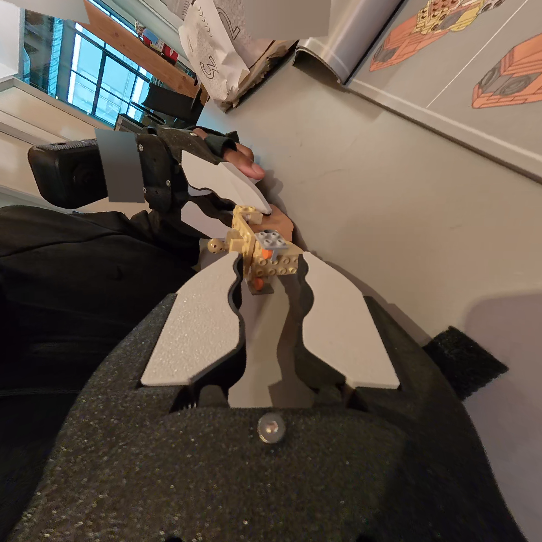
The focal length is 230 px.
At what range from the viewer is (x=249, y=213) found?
0.161 metres

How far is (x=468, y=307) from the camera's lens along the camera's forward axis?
92mm

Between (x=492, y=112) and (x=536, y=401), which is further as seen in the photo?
(x=492, y=112)

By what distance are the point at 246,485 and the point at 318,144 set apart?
0.223 m

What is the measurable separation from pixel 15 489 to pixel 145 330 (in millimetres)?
216

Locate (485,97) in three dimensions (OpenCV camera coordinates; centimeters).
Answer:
(9.7, -7.9, 10.3)

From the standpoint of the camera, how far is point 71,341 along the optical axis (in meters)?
0.234

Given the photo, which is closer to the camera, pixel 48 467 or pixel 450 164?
pixel 48 467

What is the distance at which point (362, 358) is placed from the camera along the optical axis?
0.069 m

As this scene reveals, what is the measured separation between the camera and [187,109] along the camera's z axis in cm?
194.2

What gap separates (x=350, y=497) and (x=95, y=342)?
0.945 feet

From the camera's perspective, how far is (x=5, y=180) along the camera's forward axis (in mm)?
1985

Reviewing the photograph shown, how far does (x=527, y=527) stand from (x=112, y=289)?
0.344 m

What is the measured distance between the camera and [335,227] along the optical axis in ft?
0.521

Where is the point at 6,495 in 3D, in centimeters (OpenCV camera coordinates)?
(-18.7, 15.9, 16.1)

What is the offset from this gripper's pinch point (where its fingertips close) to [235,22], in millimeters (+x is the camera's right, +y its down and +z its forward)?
(-52, -356, 190)

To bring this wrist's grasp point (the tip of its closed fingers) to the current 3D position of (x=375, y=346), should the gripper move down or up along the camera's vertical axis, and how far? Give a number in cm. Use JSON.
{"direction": "down", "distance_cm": 3.4}

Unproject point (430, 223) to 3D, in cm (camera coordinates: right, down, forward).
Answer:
(7.8, -2.3, 11.1)

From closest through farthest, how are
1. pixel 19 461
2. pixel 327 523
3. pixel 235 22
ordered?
pixel 327 523
pixel 19 461
pixel 235 22

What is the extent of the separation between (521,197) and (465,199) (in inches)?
0.69

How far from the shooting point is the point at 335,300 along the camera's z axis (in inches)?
3.58

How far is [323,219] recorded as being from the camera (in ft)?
0.557

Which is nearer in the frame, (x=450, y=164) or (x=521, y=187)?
(x=521, y=187)

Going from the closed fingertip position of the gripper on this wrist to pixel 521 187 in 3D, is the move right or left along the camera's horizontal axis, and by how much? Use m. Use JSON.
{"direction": "right", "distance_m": 0.098}

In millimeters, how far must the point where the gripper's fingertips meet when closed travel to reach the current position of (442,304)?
90

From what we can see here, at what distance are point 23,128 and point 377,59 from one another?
3741 millimetres

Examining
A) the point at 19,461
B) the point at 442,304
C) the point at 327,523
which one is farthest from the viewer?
the point at 19,461
